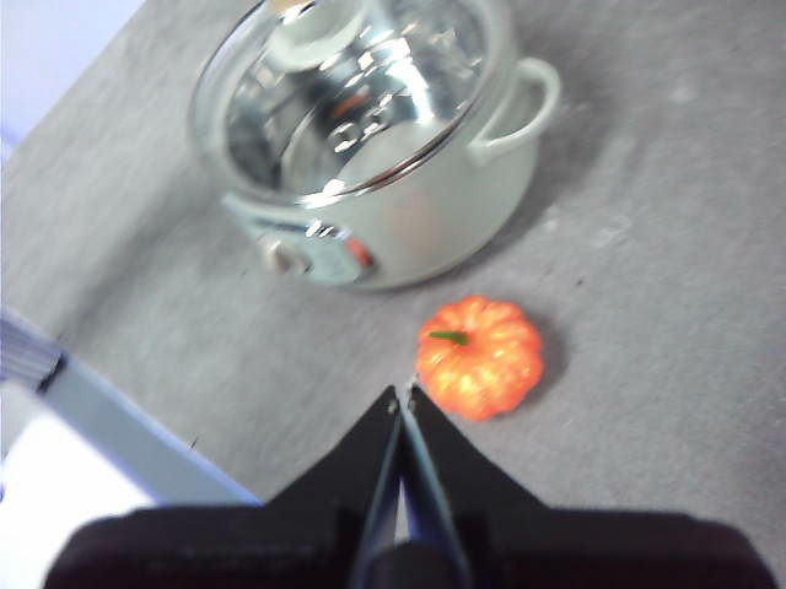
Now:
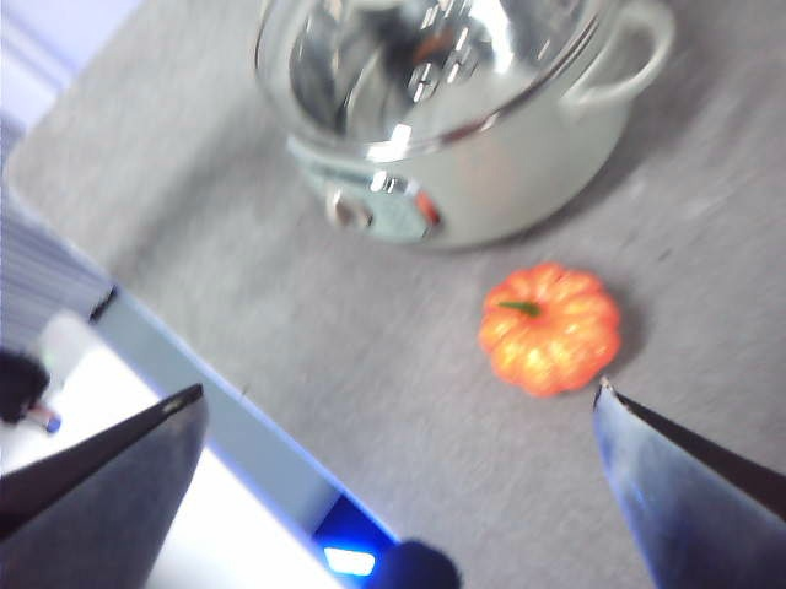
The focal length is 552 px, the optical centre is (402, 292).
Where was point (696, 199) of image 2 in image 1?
[603, 230]
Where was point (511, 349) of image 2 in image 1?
[445, 376]
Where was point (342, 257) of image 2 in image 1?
[285, 305]
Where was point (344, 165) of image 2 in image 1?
[280, 216]
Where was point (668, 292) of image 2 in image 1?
[585, 315]
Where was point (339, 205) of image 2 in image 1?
[278, 254]
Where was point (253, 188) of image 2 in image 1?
[197, 245]
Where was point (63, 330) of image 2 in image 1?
[7, 399]
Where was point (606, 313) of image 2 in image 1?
[527, 338]
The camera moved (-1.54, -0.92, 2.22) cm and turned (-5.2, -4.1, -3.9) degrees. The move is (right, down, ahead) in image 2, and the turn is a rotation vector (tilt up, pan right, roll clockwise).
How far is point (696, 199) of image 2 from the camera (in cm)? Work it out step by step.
Match in image 1: (603, 230)
Lens distortion: small
Without the rotation = (603, 230) rotated by (5.2, 4.1, 3.9) degrees = (658, 192)
Shift in x = 658 − 696 = -38 px
Pixels from centre = 658 − 402 = 256 px
Depth = (focal length × move right − pixels from centre × move ahead) ÷ shift = (552 × (-1.54) − 256 × 2.22) ÷ (-38) = (-850.08 − 568.32) ÷ (-38) = -1418.4 ÷ (-38) = 37.3 cm
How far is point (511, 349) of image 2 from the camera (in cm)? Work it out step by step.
Match in image 1: (445, 376)
Lens distortion: small
Without the rotation = (445, 376) rotated by (5.2, 4.1, 3.9) degrees = (480, 330)
Shift in x = 480 − 511 = -31 px
Pixels from centre = 480 − 402 = 78 px
Depth = (focal length × move right − pixels from centre × move ahead) ÷ shift = (552 × (-1.54) − 78 × 2.22) ÷ (-31) = (-850.08 − 173.16) ÷ (-31) = -1023.24 ÷ (-31) = 33.0 cm
